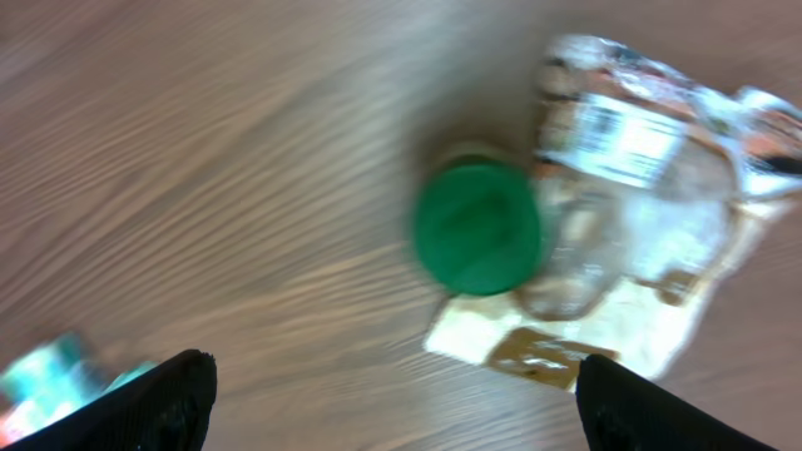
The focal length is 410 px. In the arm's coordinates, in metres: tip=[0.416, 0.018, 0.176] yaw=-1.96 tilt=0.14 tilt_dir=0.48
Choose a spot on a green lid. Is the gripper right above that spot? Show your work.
Green lid: pixel (478, 219)
Going straight down, the gripper lands at: (422, 229)
Offset right in the picture ≈ 0.026 m
Offset up in the picture ≈ 0.005 m
Picture right, in the arm's axes = (cos(yaw), sin(yaw)) = (cos(-1.96), sin(-1.96)) = (-0.379, -0.925)
Picture up, in the arm's axes = (-sin(yaw), cos(yaw)) = (0.925, -0.379)
Move = offset right × picture right + offset up × picture up = 0.026 × (-0.379, -0.925) + 0.005 × (0.925, -0.379) = (-0.005, -0.026) m
Target = tip + move = (0.416, 0.018) + (-0.005, -0.026) = (0.411, -0.008) m
Distance to move = √((-0.005)² + (-0.026)²) = 0.026 m
Lined up (within 0.02 m)? 0.026 ≥ 0.02, so no
